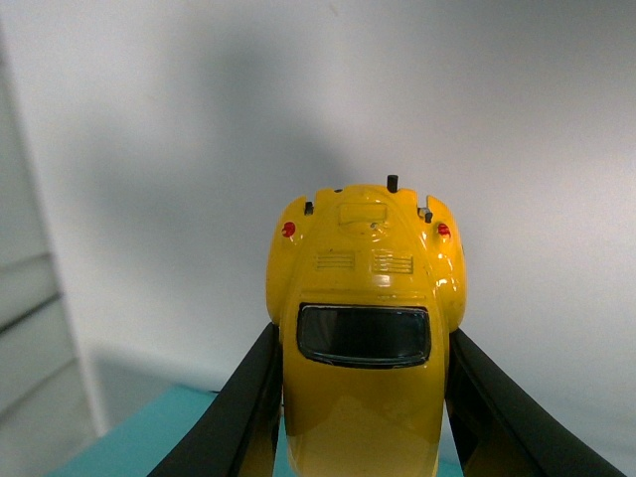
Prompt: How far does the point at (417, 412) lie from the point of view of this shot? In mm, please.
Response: 77 millimetres.

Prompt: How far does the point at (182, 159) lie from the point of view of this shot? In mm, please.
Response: 228 millimetres.

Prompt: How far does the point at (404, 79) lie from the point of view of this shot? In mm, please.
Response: 177 millimetres.

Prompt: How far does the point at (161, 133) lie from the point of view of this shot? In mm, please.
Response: 227 millimetres.

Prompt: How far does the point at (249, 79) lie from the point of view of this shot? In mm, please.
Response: 199 millimetres.

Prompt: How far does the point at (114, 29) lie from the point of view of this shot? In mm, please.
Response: 214 millimetres.

